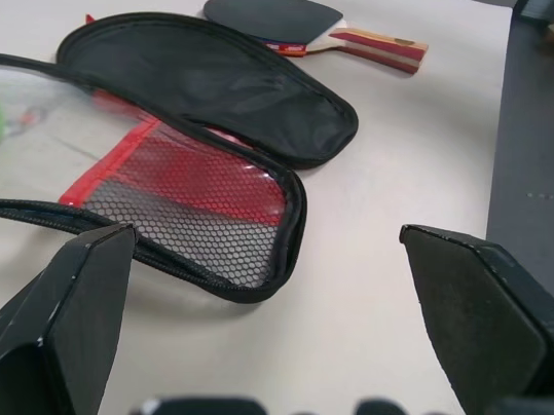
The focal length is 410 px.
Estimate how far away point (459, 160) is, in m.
0.305
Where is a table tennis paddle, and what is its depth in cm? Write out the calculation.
Position in the image: (302, 31)
Opposite edges: (203, 9), (425, 53)
Size in pixels = sqrt((425 - 203)**2 + (53 - 9)**2) = 226 px
Physical size ~ 23.5 cm
Depth = focal length * physical size / size in pixels = 410 * 23.5 / 226 = 42.6 cm
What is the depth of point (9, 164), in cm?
23.0
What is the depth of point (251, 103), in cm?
31.6
